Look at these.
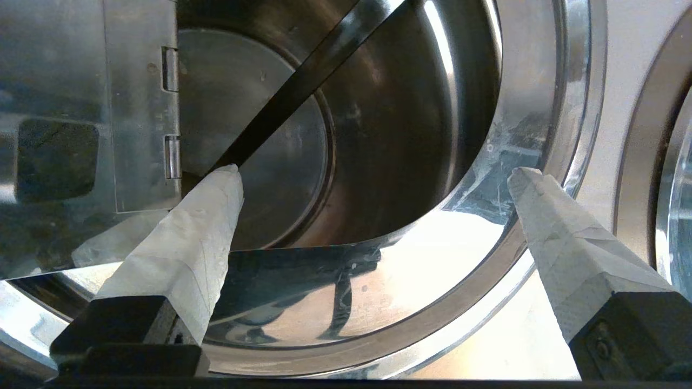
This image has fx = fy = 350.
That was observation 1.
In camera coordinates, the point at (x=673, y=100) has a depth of 0.203 m.
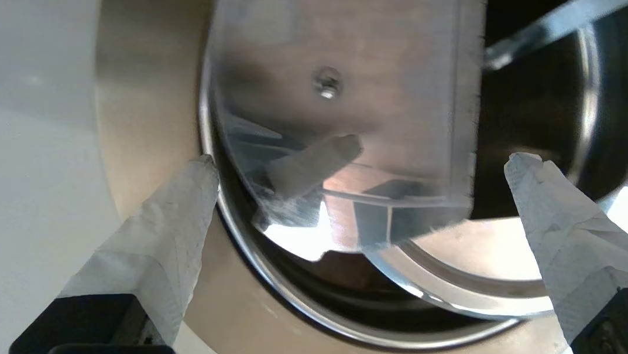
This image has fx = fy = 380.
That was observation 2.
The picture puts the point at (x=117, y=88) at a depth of 0.148 m.
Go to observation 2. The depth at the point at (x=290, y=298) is 0.174 m.
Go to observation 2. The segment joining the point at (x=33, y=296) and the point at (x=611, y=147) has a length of 0.286 m.
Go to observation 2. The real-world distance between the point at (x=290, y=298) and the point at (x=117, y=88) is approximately 0.113 m.
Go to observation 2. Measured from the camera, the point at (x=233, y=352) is 0.172 m away.
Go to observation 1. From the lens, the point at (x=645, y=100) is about 0.195 m away.
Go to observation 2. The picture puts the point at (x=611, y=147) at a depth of 0.201 m.
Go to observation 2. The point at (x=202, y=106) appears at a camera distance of 0.156 m.
